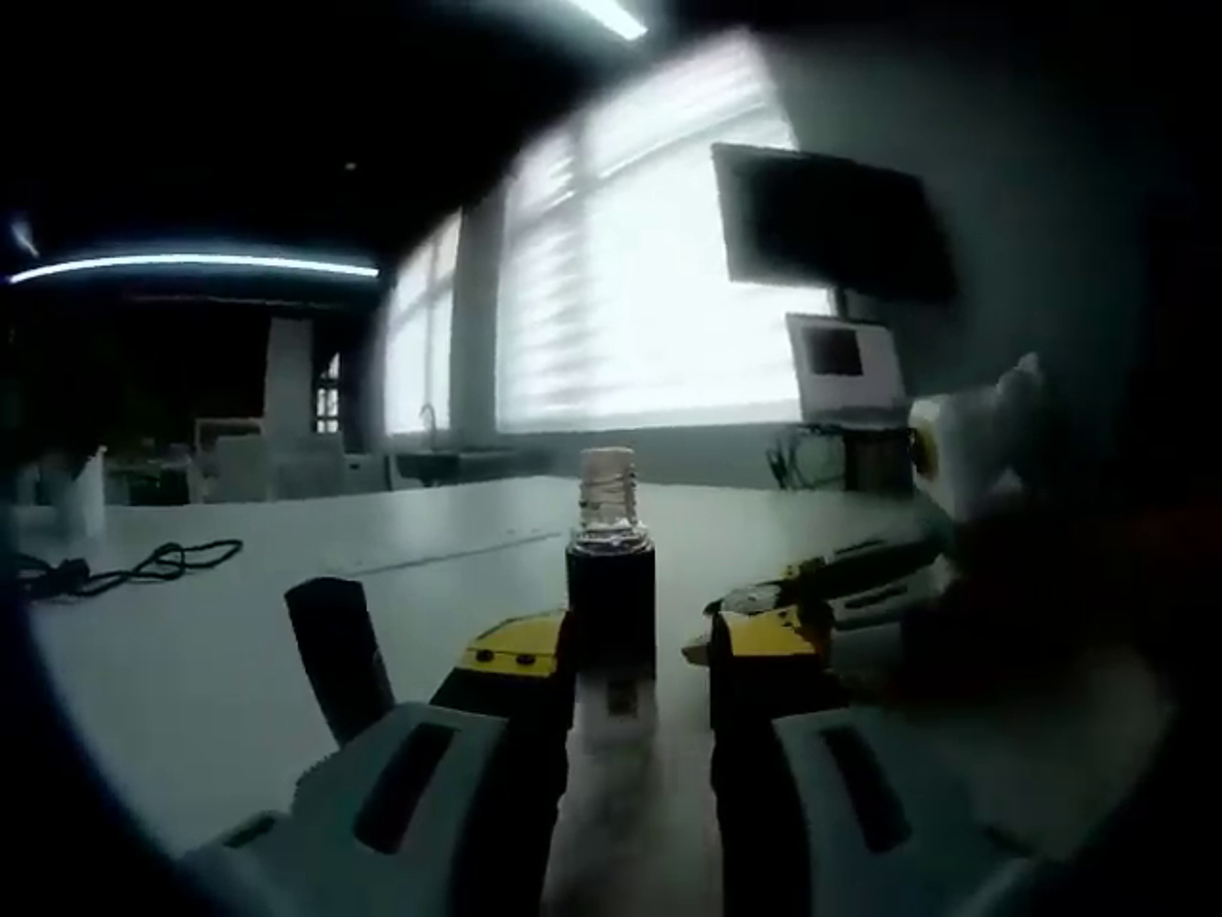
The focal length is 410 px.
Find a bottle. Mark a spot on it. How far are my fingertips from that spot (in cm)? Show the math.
Where the fingertips would meet: pixel (617, 607), depth ≈ 12.4 cm
Bottle: pixel (608, 558), depth ≈ 11.8 cm
Forward = object depth - fingertip depth = 11.8 - 12.4 = -0.6 cm
Right of the fingertips ≈ -0.3 cm
Down from the fingertips ≈ -1.8 cm
Total distance = √(forward² + right² + down²) = √((-0.6)² + (-0.3)² + (-1.8)²) = 1.9 cm
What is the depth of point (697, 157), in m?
1.22
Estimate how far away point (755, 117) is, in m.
1.03
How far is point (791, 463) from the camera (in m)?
0.83
